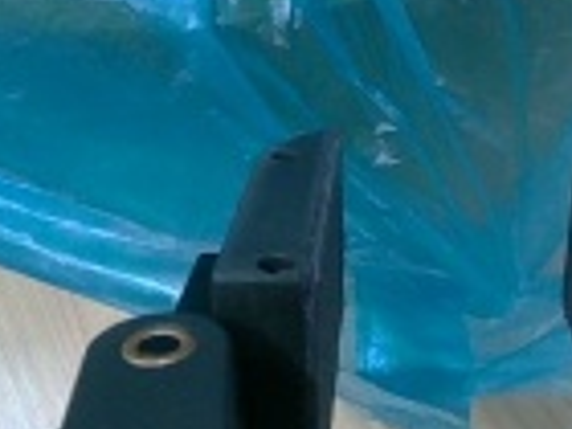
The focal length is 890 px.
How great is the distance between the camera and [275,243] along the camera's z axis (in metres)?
0.080

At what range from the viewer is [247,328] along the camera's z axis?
75mm

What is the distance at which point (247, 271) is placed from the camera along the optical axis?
76mm

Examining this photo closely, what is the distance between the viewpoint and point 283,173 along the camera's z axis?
0.094 metres
